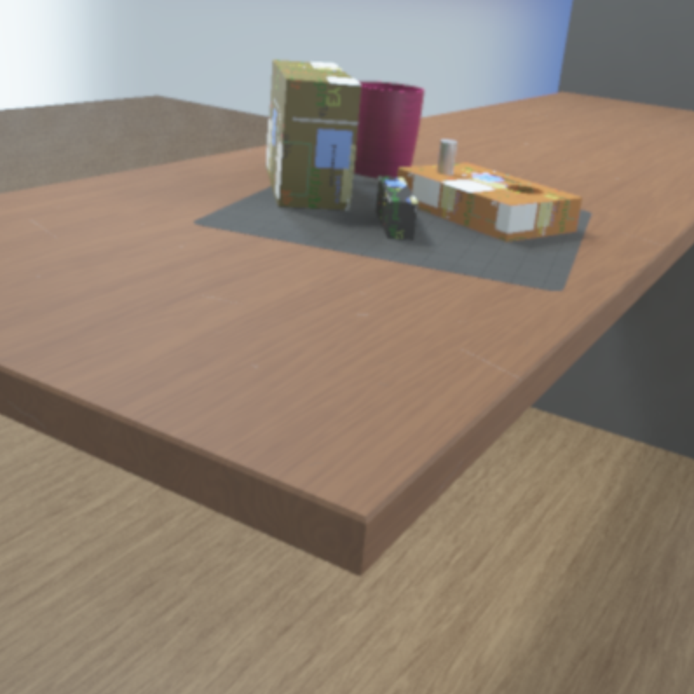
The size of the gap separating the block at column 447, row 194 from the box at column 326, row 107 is 2 inches.
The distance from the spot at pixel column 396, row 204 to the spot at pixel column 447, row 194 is 4 inches.
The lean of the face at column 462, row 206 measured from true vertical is 0°.
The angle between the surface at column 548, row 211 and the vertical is 1°.
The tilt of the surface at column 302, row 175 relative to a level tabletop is 90°.
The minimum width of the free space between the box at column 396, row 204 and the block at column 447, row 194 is 1 inch.
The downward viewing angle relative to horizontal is 23°.
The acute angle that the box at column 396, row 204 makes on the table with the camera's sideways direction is 86°.
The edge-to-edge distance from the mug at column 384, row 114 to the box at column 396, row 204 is 6 inches.
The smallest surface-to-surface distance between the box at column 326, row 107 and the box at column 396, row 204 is 1 inch.
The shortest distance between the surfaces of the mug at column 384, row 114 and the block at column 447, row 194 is 3 inches.
